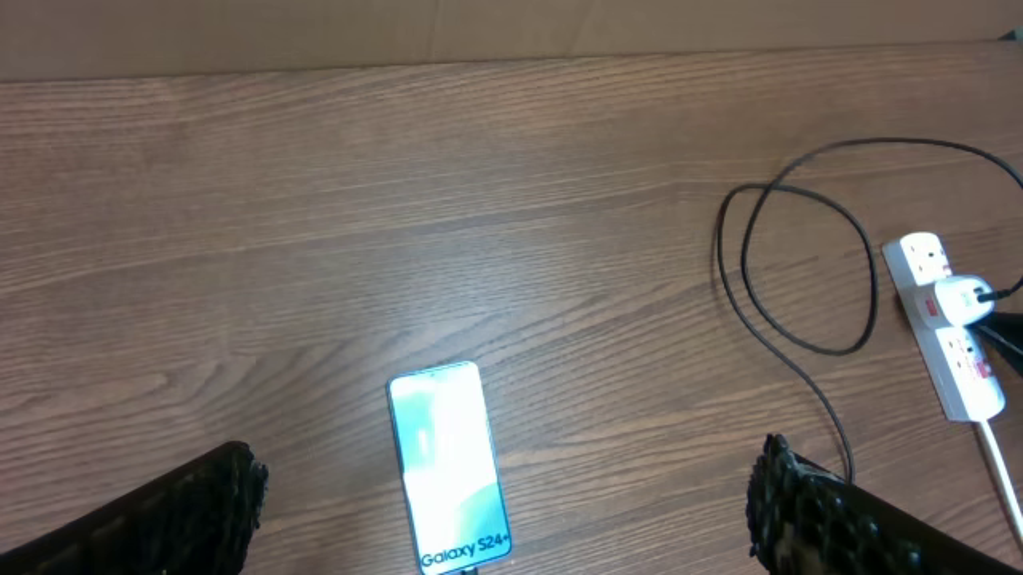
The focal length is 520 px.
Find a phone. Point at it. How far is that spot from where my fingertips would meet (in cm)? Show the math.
Where the fingertips would meet: at (507, 472), depth ≈ 9.5 cm
Phone: at (438, 408), depth ≈ 43.0 cm
Ahead = object depth − fingertip depth = 43.0 − 9.5 = 33.5 cm
Right of the fingertips ≈ -6.0 cm
Down from the fingertips ≈ 6.5 cm
Total distance = √(ahead² + right² + down²) = √(33.5² + (-6.0)² + 6.5²) = 34.6 cm
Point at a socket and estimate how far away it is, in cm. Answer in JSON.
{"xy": [967, 388], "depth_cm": 54.6}
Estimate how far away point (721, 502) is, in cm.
47.8
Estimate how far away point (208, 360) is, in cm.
40.4
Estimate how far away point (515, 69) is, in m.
0.535
